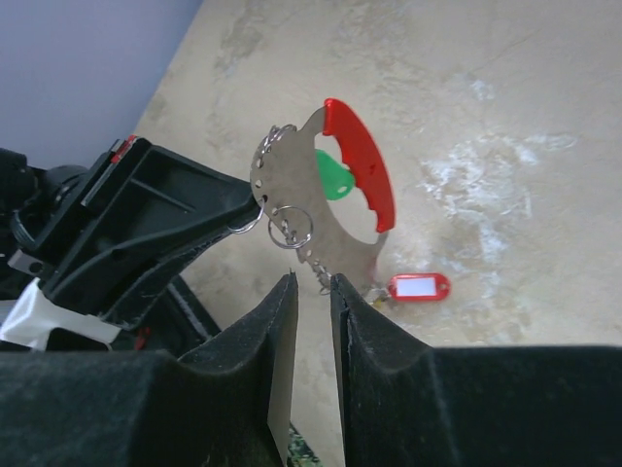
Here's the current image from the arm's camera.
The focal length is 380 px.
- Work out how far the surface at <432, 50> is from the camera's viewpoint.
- 356 mm
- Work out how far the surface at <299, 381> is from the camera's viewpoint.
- 366 mm
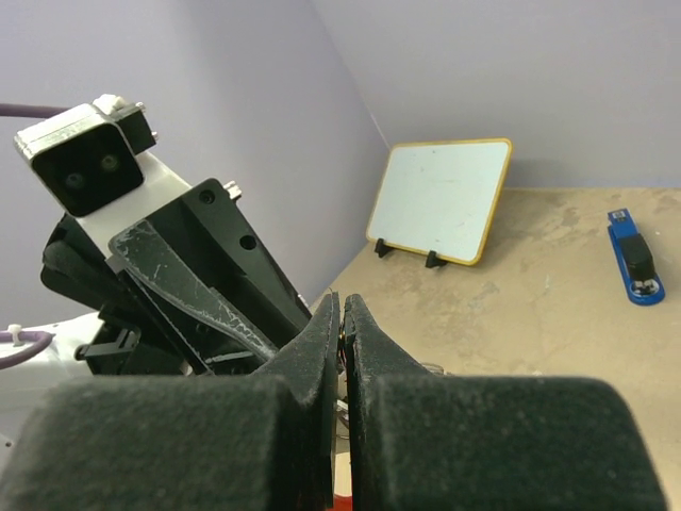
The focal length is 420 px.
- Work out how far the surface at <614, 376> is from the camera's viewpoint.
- 448 mm
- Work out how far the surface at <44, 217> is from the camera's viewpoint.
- 602 mm
